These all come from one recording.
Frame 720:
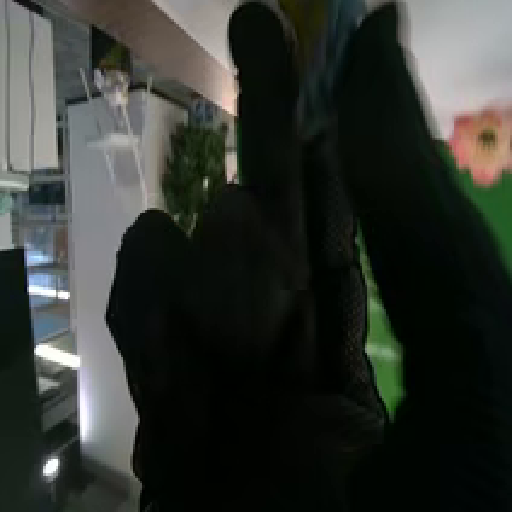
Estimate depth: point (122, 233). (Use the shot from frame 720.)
About 9.2 ft
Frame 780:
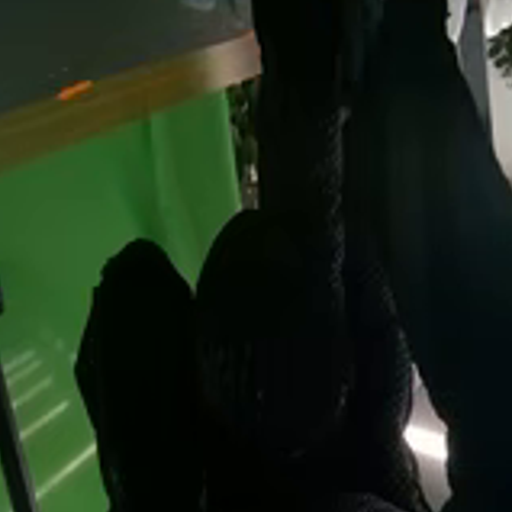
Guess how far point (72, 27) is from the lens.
About 0.6 ft
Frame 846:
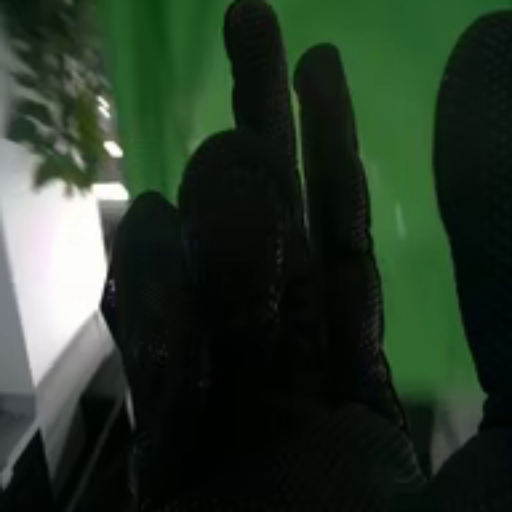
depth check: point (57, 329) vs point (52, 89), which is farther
Point (57, 329)
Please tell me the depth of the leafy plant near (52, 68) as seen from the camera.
About 7.9 ft
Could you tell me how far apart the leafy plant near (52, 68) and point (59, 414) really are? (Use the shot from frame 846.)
About 5.9 ft
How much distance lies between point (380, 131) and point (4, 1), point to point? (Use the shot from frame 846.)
About 8.9 ft
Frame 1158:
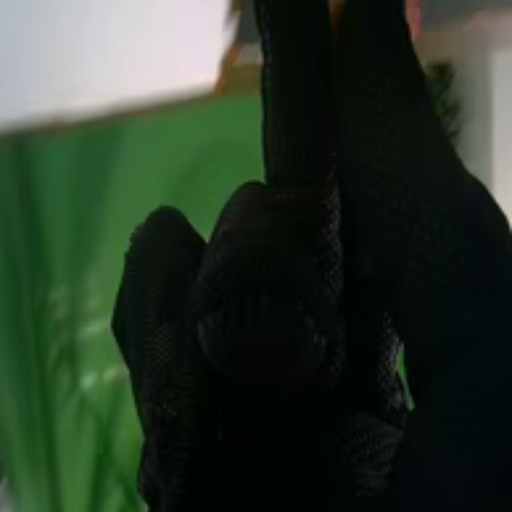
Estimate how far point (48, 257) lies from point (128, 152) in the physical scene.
About 1.3 ft
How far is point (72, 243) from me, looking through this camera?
About 4.2 ft
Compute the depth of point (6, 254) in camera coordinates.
About 4.0 ft
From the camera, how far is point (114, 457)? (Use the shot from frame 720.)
About 9.9 ft
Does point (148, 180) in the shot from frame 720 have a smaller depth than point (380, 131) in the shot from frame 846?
No
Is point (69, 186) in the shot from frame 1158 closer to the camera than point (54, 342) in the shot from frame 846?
Yes
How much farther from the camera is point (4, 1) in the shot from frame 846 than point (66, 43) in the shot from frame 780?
6.8 ft
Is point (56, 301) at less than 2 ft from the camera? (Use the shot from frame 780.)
No
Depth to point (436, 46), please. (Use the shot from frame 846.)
About 3.4 ft
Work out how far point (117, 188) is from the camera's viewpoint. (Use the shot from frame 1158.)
About 4.2 ft
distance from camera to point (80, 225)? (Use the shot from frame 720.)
About 9.7 ft
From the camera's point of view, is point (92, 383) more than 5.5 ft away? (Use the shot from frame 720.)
Yes
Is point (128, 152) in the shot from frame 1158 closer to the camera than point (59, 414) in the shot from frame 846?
Yes
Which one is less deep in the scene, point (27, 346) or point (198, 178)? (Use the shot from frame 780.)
Point (27, 346)
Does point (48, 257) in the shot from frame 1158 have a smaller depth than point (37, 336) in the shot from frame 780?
No
